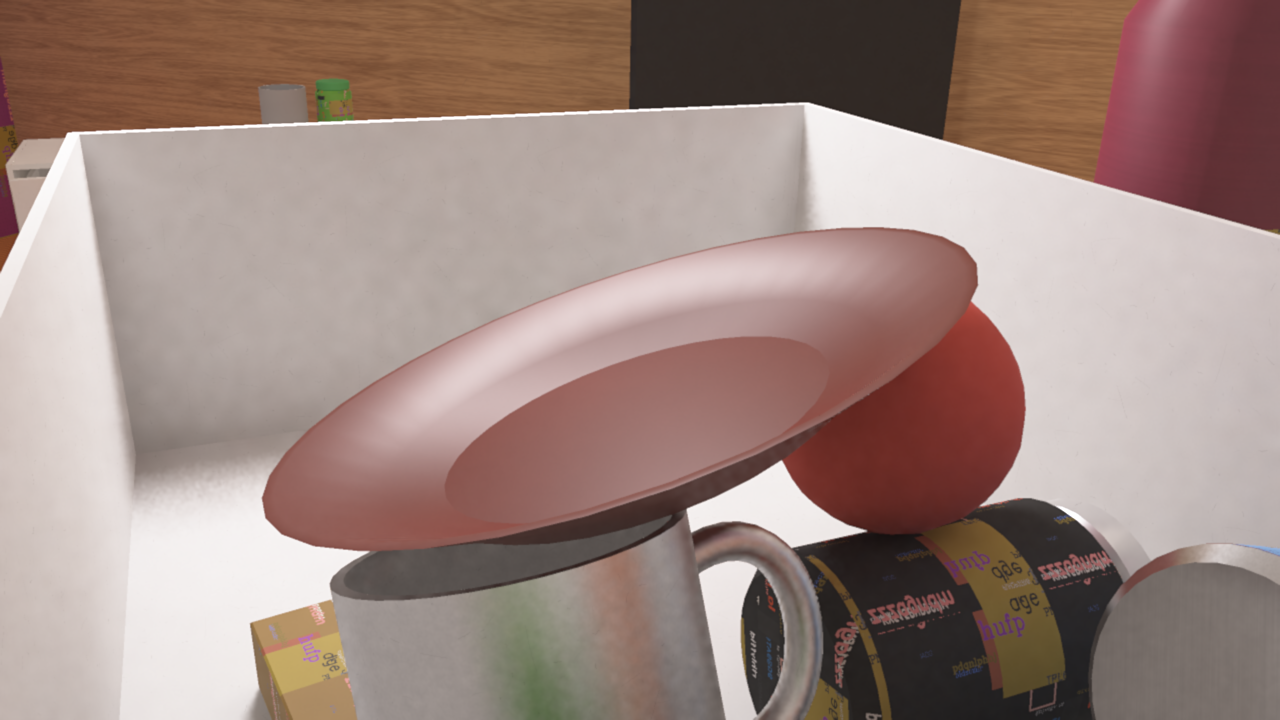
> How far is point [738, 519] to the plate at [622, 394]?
0.21 metres
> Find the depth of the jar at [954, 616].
0.31 metres
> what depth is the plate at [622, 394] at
0.31 metres
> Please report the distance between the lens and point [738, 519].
0.50 metres
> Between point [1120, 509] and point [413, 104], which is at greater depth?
point [413, 104]
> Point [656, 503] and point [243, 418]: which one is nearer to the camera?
point [656, 503]
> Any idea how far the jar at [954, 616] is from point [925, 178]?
0.28 metres
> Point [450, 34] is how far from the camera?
3.01 metres
